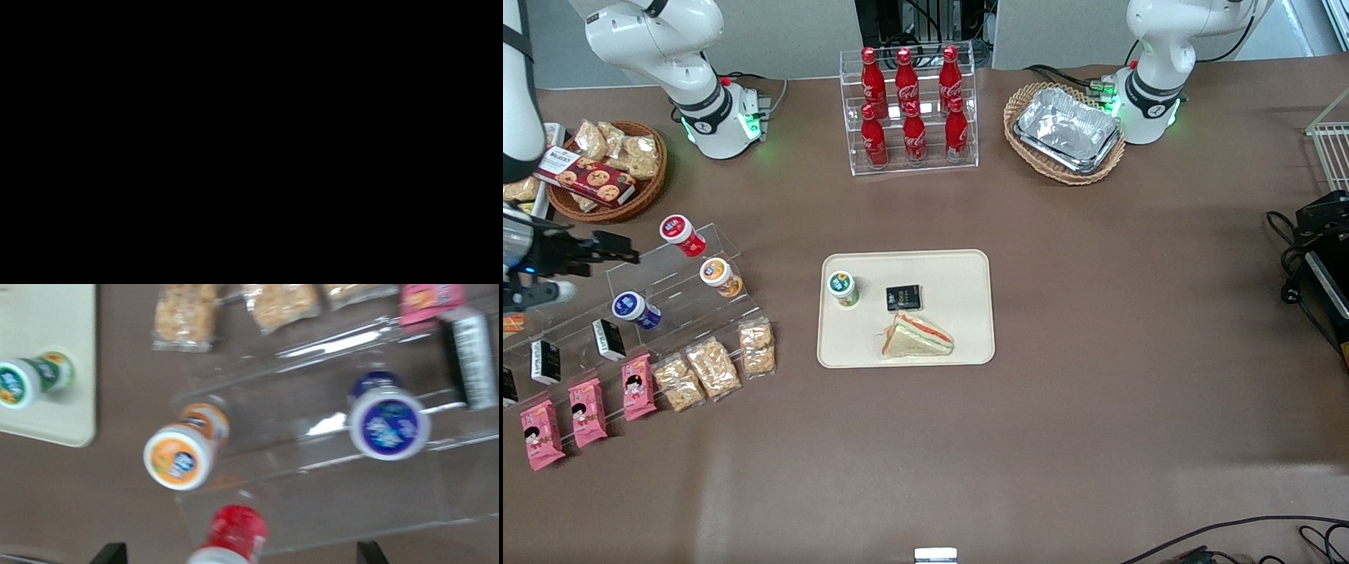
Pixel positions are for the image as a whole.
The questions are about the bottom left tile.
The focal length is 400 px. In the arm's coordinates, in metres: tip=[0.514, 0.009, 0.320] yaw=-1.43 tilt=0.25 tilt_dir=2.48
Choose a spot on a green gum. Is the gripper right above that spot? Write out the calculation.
Green gum: at (26, 381)
Spot straight below the gripper: (315, 372)
Error right in the image ≈ -0.312 m
Error up in the image ≈ 0.003 m
Image right, in the arm's axes = (cos(yaw), sin(yaw)) = (cos(-1.43), sin(-1.43)) = (0.140, -0.990)
Image up, in the arm's axes = (-sin(yaw), cos(yaw)) = (0.990, 0.140)
Move = error right × image right + error up × image up = -0.312 × (0.140, -0.990) + 0.003 × (0.990, 0.140) = (-0.041, 0.309) m
Goal = tip + move = (0.514, 0.009) + (-0.041, 0.309) = (0.473, 0.318) m
Length of the move = √((-0.041)² + 0.309²) = 0.312 m
Lined up (within 0.02 m)? 0.312 ≥ 0.02, so no
